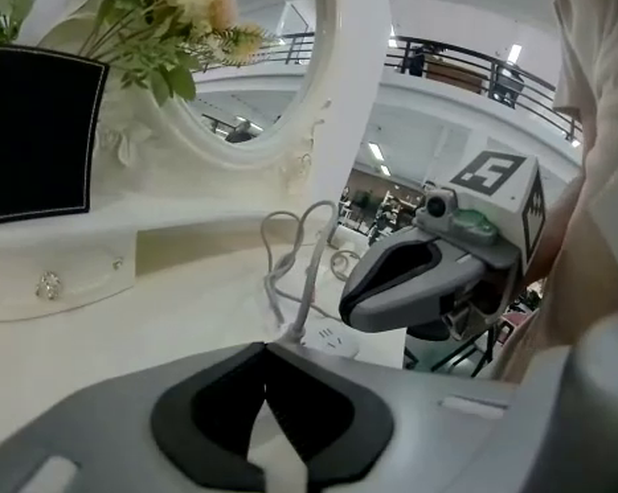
Between the spot at column 175, row 157 and the spot at column 352, row 126, which is further from where the shot was taken?
Answer:
spot at column 352, row 126
distance from camera to the spot at column 110, row 295, in cm? Leave out the unit.
Answer:
14
Which has the larger distance to the camera, the spot at column 316, row 122 or the spot at column 135, row 169?
Answer:
spot at column 316, row 122
Which of the two, the spot at column 264, row 249 or the spot at column 249, row 150, is further from the camera?
Answer:
spot at column 264, row 249
Any idea how far the spot at column 264, row 249 is from the spot at column 135, row 169, in cm? Leave out the unit.
Answer:
29
If you stretched a string from the spot at column 110, row 295 straight to the spot at column 352, row 126, how long would it be, in cm? Leave out the unit.
Answer:
102
